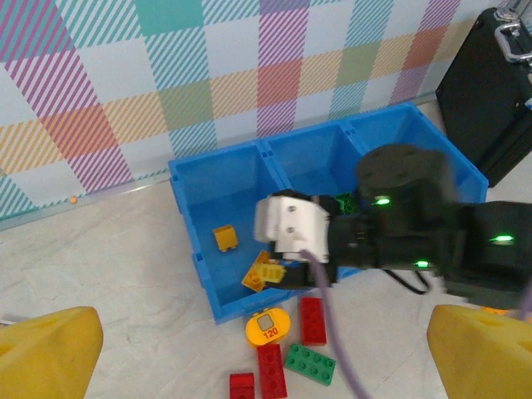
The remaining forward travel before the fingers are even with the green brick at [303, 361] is 0.23 m.
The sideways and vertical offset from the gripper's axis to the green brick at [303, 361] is 0.06 m to the right and 0.31 m down.
